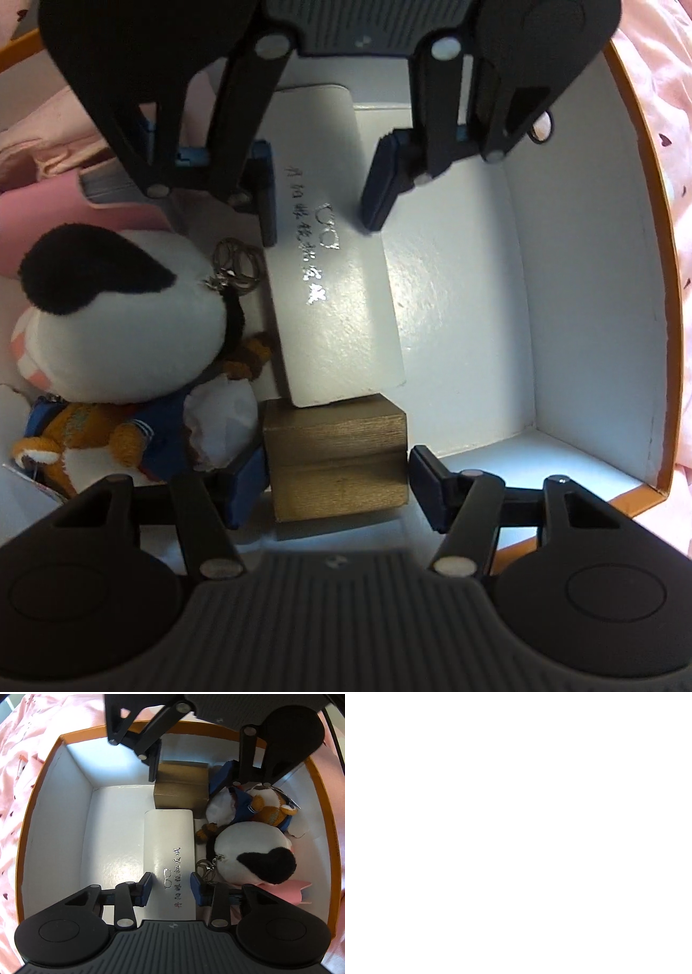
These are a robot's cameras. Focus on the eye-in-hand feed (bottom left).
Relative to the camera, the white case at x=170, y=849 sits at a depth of 145 mm.
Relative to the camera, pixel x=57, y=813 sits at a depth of 127 mm.
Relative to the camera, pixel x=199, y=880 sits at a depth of 113 mm.
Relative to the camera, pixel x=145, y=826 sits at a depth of 154 mm.
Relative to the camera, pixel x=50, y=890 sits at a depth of 116 mm.
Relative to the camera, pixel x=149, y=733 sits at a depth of 90 mm.
